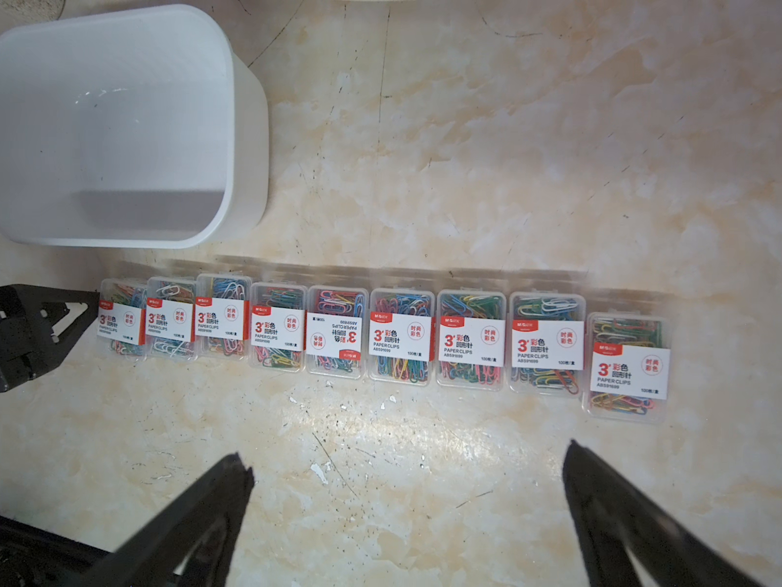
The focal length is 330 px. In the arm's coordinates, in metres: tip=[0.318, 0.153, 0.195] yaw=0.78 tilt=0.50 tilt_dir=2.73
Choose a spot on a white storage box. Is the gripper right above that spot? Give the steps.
White storage box: at (246, 151)
Where the gripper would land: (449, 355)
Error right in the picture ≈ -0.156 m
Error up in the picture ≈ 0.145 m
Picture right, in the arm's axes = (cos(yaw), sin(yaw)) = (cos(0.78), sin(0.78)) = (0.711, 0.703)
Picture up, in the arm's axes = (-sin(yaw), cos(yaw)) = (-0.703, 0.711)
Move = error right × picture right + error up × picture up = -0.156 × (0.711, 0.703) + 0.145 × (-0.703, 0.711) = (-0.213, -0.007) m
Target = tip + move = (0.318, 0.153) + (-0.213, -0.007) = (0.105, 0.146) m
Length of the move = √((-0.213)² + (-0.007)²) = 0.213 m
Lined up (within 0.02 m)? 0.213 ≥ 0.02, so no
